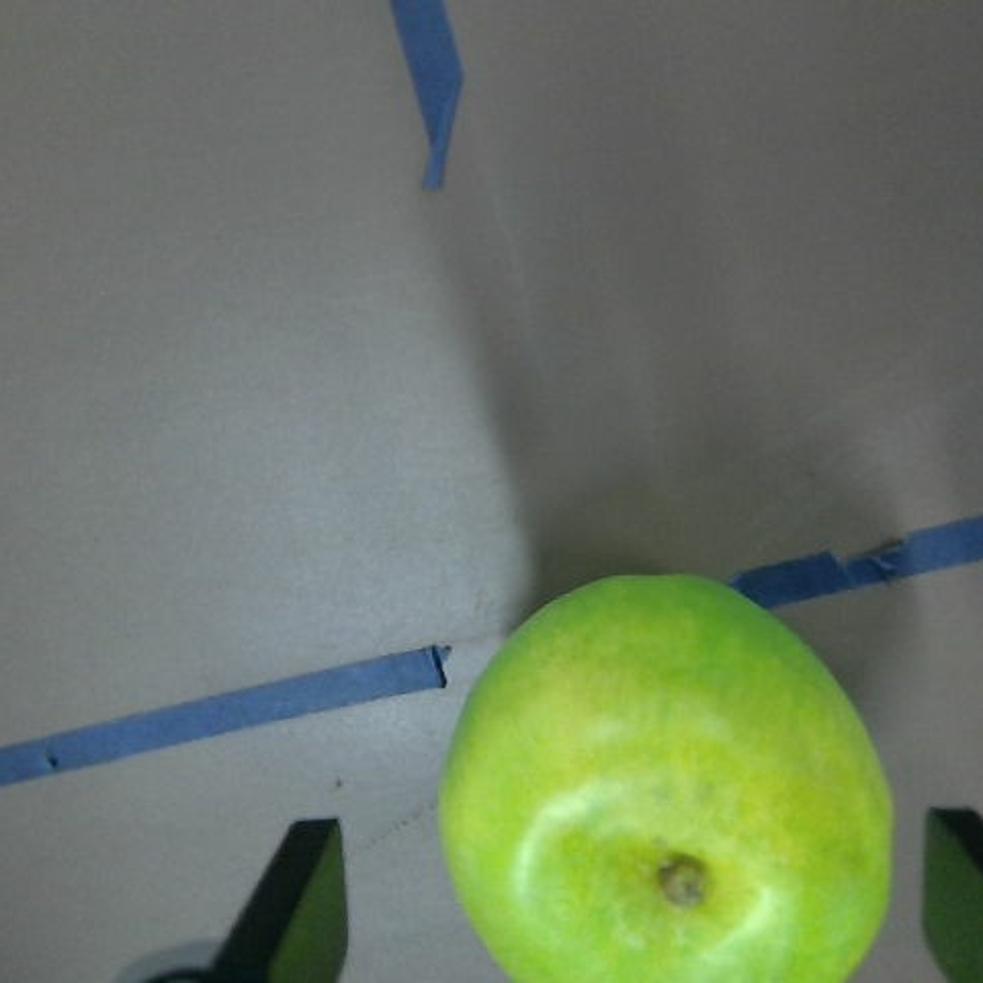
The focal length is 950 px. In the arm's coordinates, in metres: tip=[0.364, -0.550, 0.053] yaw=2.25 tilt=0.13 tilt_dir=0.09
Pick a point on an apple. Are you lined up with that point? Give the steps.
Apple: at (664, 793)
Spot straight below the gripper: (627, 834)
Offset right in the picture ≈ 0.007 m
Offset up in the picture ≈ 0.010 m
Picture right, in the arm's axes = (cos(yaw), sin(yaw)) = (cos(2.25), sin(2.25)) = (-0.628, 0.778)
Picture up, in the arm's axes = (-sin(yaw), cos(yaw)) = (-0.778, -0.628)
Move = offset right · picture right + offset up · picture up = 0.007 · (-0.628, 0.778) + 0.010 · (-0.778, -0.628) = (-0.012, -0.001) m
Goal = tip + move = (0.364, -0.550) + (-0.012, -0.001) = (0.352, -0.551) m
Distance to move = √((-0.012)² + (-0.001)²) = 0.012 m
Lined up (within 0.02 m)? 0.012 < 0.02, so yes
